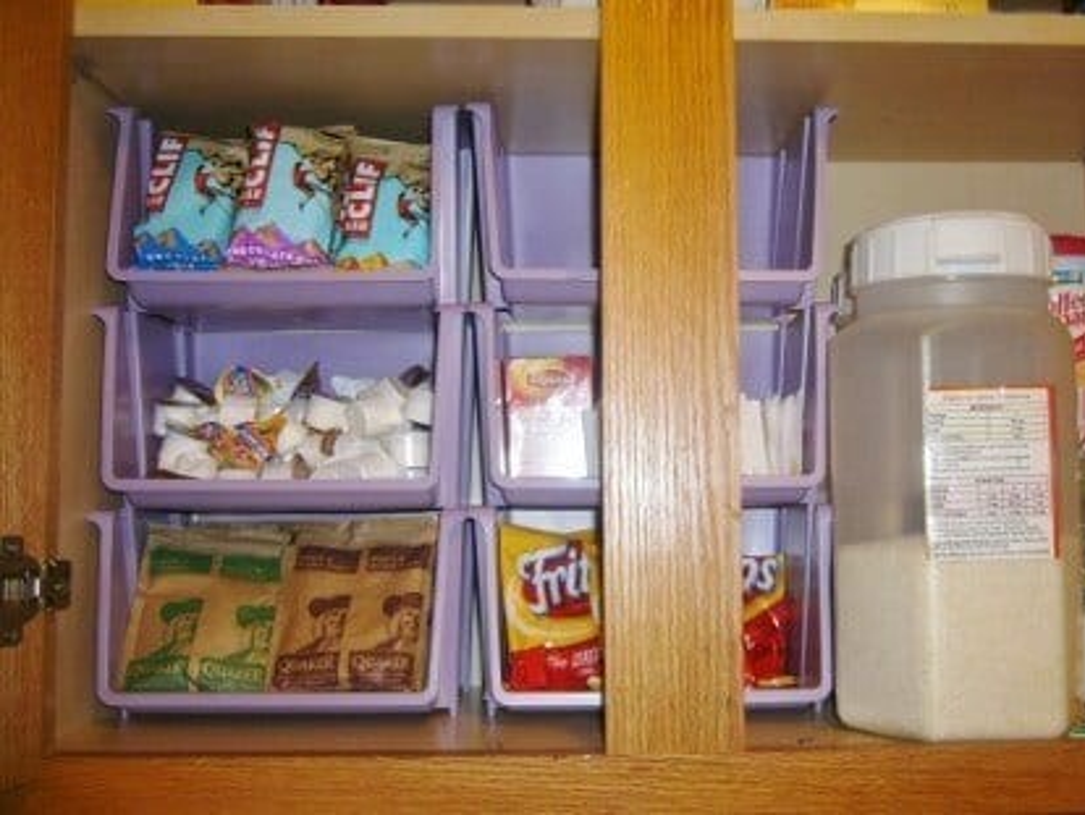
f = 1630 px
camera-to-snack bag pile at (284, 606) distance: 98cm.
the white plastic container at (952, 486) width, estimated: 13cm.
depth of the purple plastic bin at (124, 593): 97cm.
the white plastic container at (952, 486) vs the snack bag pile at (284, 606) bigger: The white plastic container.
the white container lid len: 11cm.
